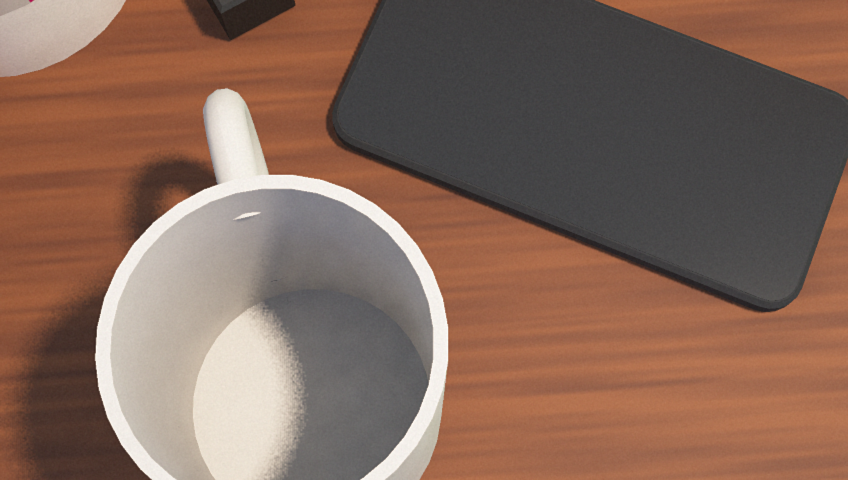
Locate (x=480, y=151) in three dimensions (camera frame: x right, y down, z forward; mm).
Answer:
(17, -26, 390)

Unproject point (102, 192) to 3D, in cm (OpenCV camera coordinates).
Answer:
(-9.5, -1.4, 39.5)

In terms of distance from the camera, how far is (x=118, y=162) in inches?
15.66

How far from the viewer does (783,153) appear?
0.39 metres

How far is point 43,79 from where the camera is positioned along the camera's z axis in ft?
1.33

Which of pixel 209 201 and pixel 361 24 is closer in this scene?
pixel 209 201

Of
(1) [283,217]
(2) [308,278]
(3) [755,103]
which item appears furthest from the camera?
(3) [755,103]

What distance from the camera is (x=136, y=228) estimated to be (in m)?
0.39

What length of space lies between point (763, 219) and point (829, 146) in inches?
1.20

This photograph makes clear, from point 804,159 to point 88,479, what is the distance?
225mm

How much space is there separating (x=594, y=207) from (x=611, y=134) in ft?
0.07

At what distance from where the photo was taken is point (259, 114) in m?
0.40

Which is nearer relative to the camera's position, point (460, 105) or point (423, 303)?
point (423, 303)

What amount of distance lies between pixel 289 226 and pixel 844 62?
191mm

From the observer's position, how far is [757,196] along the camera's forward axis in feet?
1.27

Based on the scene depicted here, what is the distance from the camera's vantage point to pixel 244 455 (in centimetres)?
37.2

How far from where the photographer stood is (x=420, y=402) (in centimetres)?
37.6
